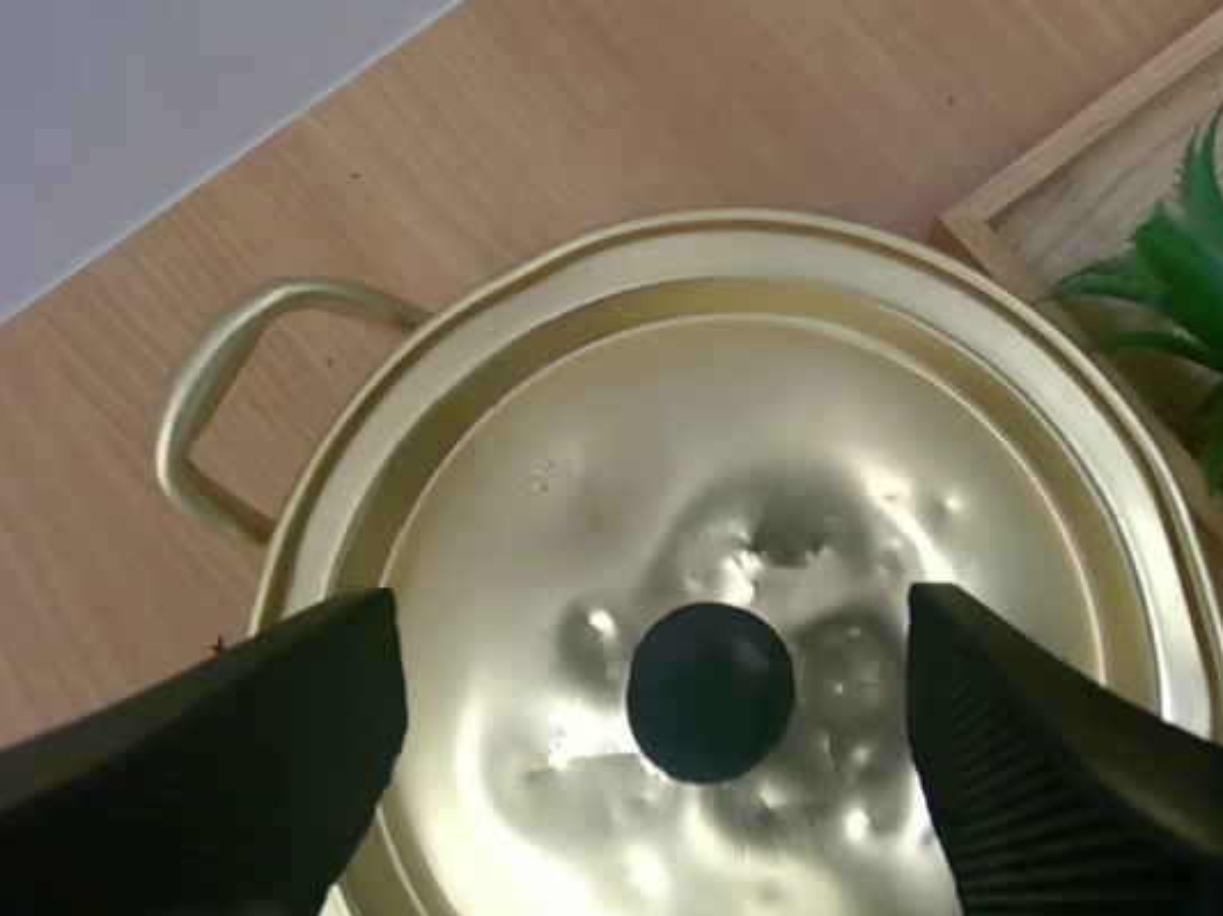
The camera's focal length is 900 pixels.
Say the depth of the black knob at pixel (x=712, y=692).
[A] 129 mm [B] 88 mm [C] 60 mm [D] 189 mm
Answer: A
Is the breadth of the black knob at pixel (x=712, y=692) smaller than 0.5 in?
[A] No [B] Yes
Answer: A
